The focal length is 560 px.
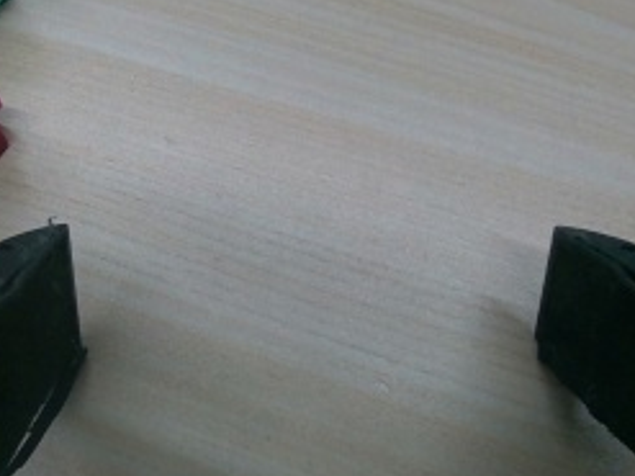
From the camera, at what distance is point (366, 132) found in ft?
0.408

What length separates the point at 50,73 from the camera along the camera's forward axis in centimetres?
12.5

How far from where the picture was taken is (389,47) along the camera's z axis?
0.448ft

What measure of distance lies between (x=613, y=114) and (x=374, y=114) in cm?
5.4

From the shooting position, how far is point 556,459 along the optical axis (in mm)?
97

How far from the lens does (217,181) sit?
11.6 cm

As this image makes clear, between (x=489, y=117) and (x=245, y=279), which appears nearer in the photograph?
(x=245, y=279)

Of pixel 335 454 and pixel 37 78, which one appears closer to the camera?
pixel 335 454

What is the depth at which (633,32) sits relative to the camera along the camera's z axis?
14.5 cm

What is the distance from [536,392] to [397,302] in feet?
0.091

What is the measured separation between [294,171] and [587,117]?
0.068 m

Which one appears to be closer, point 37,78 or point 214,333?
point 214,333

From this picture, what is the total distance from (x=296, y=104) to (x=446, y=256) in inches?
1.85

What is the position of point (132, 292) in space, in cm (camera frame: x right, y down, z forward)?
(-3.5, 1.0, 10.3)

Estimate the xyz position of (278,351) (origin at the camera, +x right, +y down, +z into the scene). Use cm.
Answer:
(-0.7, 2.0, 10.1)

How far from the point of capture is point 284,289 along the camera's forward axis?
0.349ft

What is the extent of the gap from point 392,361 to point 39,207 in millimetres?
76

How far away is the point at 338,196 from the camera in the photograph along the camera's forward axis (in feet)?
0.382

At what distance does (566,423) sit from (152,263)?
78mm

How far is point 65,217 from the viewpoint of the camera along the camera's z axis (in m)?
0.109

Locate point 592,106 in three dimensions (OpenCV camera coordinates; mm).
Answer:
(62, -30, 133)
